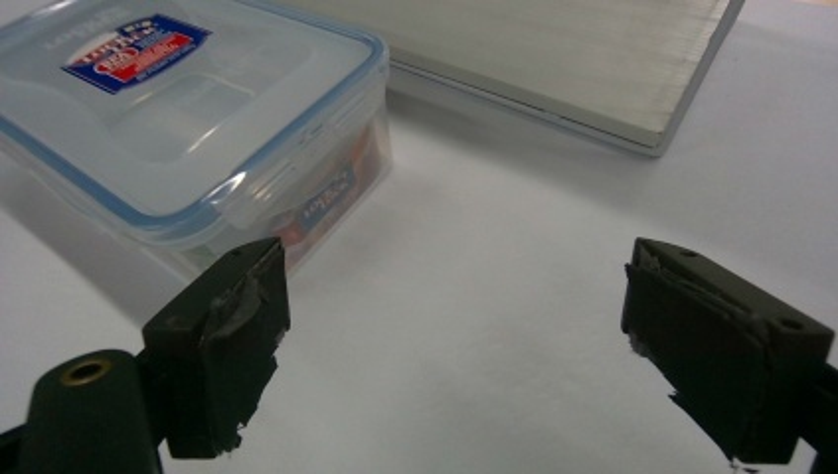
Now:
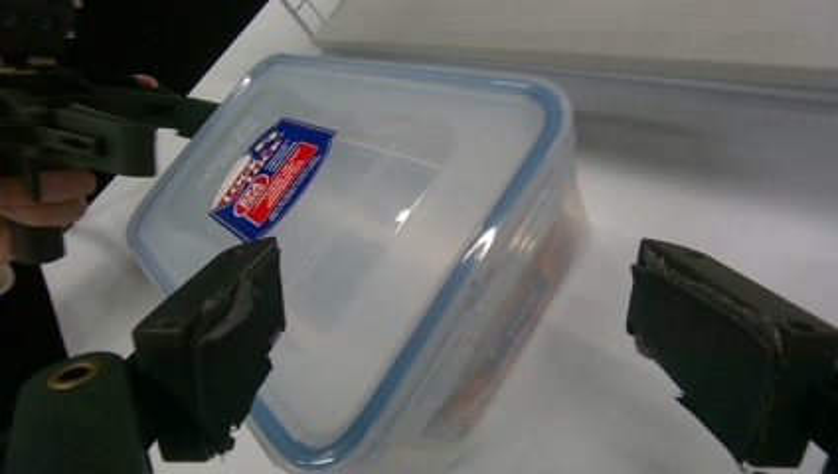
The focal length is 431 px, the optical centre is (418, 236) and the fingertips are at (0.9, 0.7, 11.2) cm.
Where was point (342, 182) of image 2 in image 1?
[212, 64]
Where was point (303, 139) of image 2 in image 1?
[178, 31]
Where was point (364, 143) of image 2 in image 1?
[235, 43]
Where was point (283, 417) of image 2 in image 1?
[126, 201]
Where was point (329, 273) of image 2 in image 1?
[189, 118]
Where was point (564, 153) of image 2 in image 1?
[379, 76]
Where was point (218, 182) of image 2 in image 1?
[74, 47]
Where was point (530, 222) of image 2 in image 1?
[349, 108]
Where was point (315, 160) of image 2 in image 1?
[188, 47]
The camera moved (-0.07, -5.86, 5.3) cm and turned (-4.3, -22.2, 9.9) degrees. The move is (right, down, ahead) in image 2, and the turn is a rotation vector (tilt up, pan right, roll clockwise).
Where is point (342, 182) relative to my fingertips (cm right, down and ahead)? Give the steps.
In image 1: (212, 64)
Lens distortion: small
Corrected for the turn = (212, 64) rotated by (4.3, 22.2, -9.9) degrees = (363, 68)
Shift in y = 68 - 182 = -114 px
Pixels from centre = 68 - 236 = -168 px
Depth = (focal length * move down - pixels from centre * move ahead) / shift = (431 * (-5.86) - (-168) * 5.3) / (-114) = (-2525.66 - (-890.4)) / (-114) = -1635.26 / (-114) = 14.3 cm
Right of the camera = (x - centre x) * depth / focal length = (342 - 418) * 14.3 / 431 = -2.5 cm
Down from the camera = (y - centre y) * depth / focal length = (182 - 236) * 14.3 / 431 = -1.8 cm
Offset = (right, down, depth) - fingertips = (-2.5, -1.8, 14.3) - (0.9, 0.7, 11.2) = (-3.4, -2.5, 3.1) cm
Between the fingers? no
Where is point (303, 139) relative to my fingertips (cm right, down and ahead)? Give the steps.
In image 1: (178, 31)
Lens distortion: small
Corrected for the turn = (178, 31) rotated by (4.3, 22.2, -9.9) degrees = (331, 48)
Shift in y = 48 - 139 = -91 px
Pixels from centre = 48 - 236 = -188 px
Depth = (focal length * move down - pixels from centre * move ahead) / shift = (431 * (-5.86) - (-188) * 5.3) / (-91) = (-2525.66 - (-996.4)) / (-91) = -1529.26 / (-91) = 16.8 cm
Right of the camera = (x - centre x) * depth / focal length = (303 - 418) * 16.8 / 431 = -4.5 cm
Down from the camera = (y - centre y) * depth / focal length = (139 - 236) * 16.8 / 431 = -3.8 cm
Offset = (right, down, depth) - fingertips = (-4.5, -3.8, 16.8) - (0.9, 0.7, 11.2) = (-5.4, -4.5, 5.6) cm
Between the fingers? no
